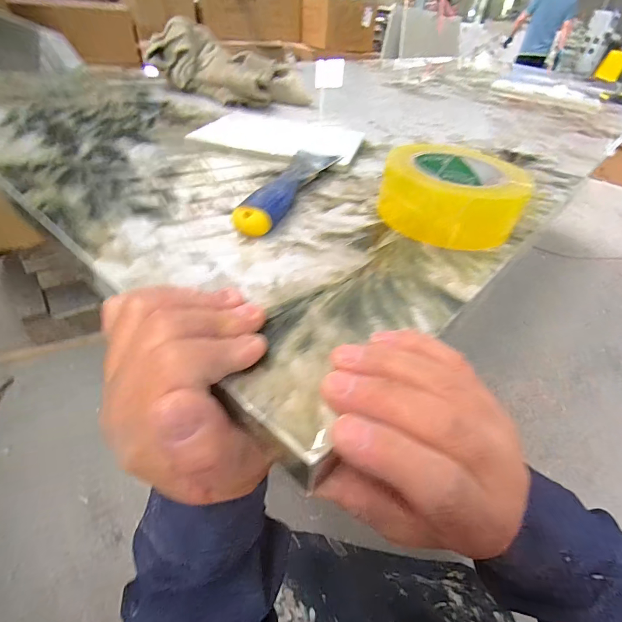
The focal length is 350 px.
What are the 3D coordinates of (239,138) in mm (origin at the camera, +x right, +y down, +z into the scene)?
(-82, -199, 418)

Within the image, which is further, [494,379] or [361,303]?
[494,379]

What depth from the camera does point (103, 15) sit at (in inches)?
78.63

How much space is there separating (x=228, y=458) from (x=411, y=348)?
9.8 cm

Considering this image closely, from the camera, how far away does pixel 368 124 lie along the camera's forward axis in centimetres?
55.5

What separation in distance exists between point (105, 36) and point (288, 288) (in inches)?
103.60

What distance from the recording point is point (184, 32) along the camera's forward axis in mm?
554

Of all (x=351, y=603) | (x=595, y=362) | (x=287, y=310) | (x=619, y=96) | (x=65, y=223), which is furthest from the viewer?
(x=595, y=362)

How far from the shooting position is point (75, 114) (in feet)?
1.504

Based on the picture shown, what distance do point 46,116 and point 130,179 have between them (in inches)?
8.55

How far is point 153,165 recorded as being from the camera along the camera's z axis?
1.165 ft

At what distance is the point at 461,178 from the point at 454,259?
114 mm

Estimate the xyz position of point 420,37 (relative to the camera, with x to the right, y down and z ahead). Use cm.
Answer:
(70.3, -173.8, 225.9)

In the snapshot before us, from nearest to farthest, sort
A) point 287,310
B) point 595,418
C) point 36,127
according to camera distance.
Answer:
point 287,310 < point 36,127 < point 595,418

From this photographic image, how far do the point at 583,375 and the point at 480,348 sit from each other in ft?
1.329

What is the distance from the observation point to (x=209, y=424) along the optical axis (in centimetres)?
13.8

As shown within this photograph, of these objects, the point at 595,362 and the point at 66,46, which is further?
the point at 595,362

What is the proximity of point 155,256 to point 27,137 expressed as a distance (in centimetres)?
27.9

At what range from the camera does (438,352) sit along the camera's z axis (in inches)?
6.83

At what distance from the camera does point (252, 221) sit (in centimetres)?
25.7

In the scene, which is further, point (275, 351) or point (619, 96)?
point (619, 96)

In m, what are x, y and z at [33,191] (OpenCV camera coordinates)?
(-0.222, -0.095, 0.295)

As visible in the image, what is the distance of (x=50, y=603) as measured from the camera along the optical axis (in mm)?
725
